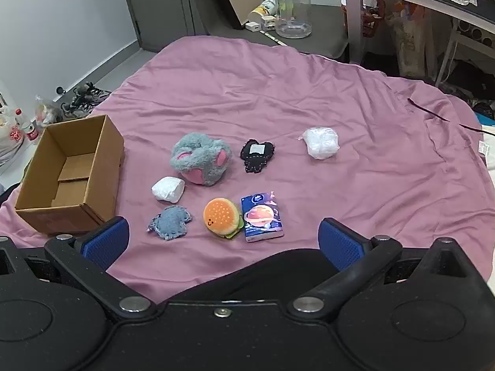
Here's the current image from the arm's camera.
To grasp the grey-pink plush, what opening width is needed? 9.5 cm
At which pixel can you see a blue-grey cloth toy, and how far away, in cm? (170, 221), 41.6 cm
Point to a burger plush. (222, 217)
